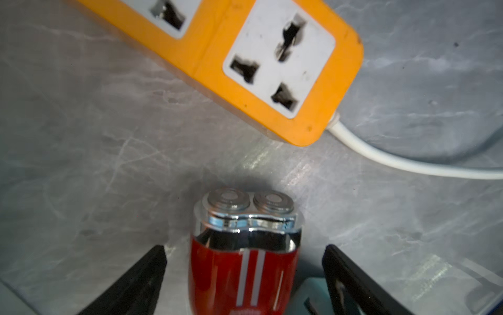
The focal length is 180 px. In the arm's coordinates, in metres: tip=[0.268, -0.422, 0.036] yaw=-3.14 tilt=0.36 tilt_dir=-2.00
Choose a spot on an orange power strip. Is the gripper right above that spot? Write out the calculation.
Orange power strip: at (212, 54)
Going straight down, the gripper lands at: (246, 254)
Error right in the image ≈ -0.015 m
Error up in the image ≈ 0.088 m
Image right, in the arm's axes = (cos(yaw), sin(yaw)) = (cos(-3.14), sin(-3.14)) = (-1.000, -0.002)
Image up, in the arm's axes = (-sin(yaw), cos(yaw)) = (0.002, -1.000)
Move = error right × image right + error up × image up = -0.015 × (-1.000, -0.002) + 0.088 × (0.002, -1.000) = (0.015, -0.088) m
New position = tip + move = (0.268, -0.422) + (0.015, -0.088) = (0.283, -0.510) m
Distance to move = √(0.015² + (-0.088)²) = 0.089 m
Lined up (within 0.02 m)? 0.089 ≥ 0.02, so no
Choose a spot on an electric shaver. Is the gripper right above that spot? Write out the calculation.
Electric shaver: at (244, 258)
Going straight down, the gripper lands at: (246, 254)
Error right in the image ≈ -0.003 m
Error up in the image ≈ 0.009 m (measured in the arm's xy plane; from this camera angle, the point appears below the landing spot)
Image right, in the arm's axes = (cos(yaw), sin(yaw)) = (cos(-3.14), sin(-3.14)) = (-1.000, -0.002)
Image up, in the arm's axes = (-sin(yaw), cos(yaw)) = (0.002, -1.000)
Move = error right × image right + error up × image up = -0.003 × (-1.000, -0.002) + 0.009 × (0.002, -1.000) = (0.003, -0.009) m
New position = tip + move = (0.268, -0.422) + (0.003, -0.009) = (0.271, -0.431) m
Distance to move = √(0.003² + (-0.009)²) = 0.009 m
Lined up (within 0.02 m)? 0.009 < 0.02, so yes
